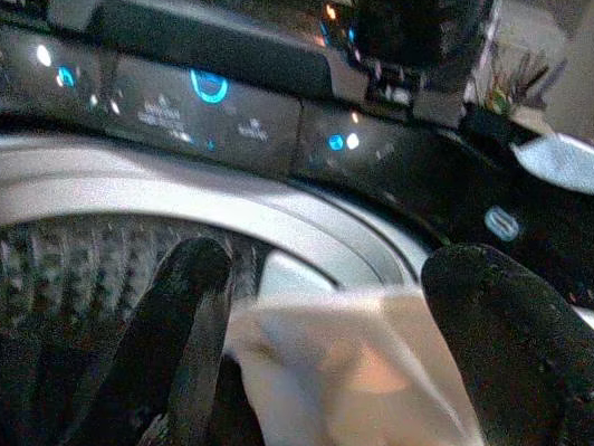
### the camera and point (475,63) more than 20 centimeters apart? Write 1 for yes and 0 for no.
1

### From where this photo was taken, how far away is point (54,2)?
Point (54,2) sits about 37.4 centimeters away.

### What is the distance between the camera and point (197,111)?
About 42.2 centimeters.

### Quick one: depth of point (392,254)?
Maybe 44.2 centimeters.

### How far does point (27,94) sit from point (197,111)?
14.7 centimeters or so.

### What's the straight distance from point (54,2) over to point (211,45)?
roughly 13.1 centimeters

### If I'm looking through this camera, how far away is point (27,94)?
I'd say 39.8 centimeters.

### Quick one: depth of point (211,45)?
Point (211,45) sits about 39.6 centimeters away.

